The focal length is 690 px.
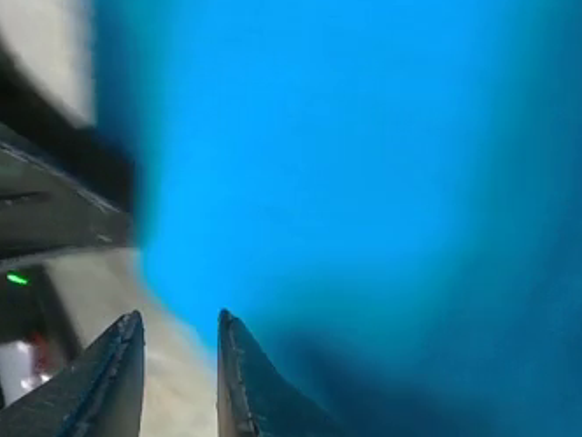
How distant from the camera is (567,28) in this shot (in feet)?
0.383

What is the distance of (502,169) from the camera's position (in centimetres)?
13.1

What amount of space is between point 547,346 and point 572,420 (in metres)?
0.014

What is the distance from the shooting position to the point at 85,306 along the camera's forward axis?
42.8cm

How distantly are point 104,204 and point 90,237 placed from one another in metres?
0.014

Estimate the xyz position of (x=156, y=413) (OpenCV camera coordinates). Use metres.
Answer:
(-0.068, 0.099, 0.341)

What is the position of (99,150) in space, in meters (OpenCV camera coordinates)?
(-0.074, -0.026, 0.259)

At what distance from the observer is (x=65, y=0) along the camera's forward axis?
1.129ft

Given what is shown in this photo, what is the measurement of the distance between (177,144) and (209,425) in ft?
0.418

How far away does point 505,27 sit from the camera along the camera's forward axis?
125 millimetres

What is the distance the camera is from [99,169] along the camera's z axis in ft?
0.839

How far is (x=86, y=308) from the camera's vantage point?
1.391 feet

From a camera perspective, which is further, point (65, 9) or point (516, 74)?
point (65, 9)

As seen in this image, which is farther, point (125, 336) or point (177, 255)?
point (177, 255)

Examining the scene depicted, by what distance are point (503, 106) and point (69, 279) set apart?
0.375 meters

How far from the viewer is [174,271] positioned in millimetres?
242

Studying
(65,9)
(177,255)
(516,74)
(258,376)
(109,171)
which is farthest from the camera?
(65,9)

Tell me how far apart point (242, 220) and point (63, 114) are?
0.337 feet

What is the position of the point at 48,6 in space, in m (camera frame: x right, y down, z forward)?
(-0.136, -0.119, 0.375)

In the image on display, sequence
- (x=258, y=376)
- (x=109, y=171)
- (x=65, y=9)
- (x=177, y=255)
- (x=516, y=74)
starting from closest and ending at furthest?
(x=258, y=376)
(x=516, y=74)
(x=177, y=255)
(x=109, y=171)
(x=65, y=9)

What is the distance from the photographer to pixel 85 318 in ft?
1.424

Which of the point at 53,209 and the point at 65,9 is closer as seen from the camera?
the point at 53,209

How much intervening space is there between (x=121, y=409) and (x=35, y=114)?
0.177 meters
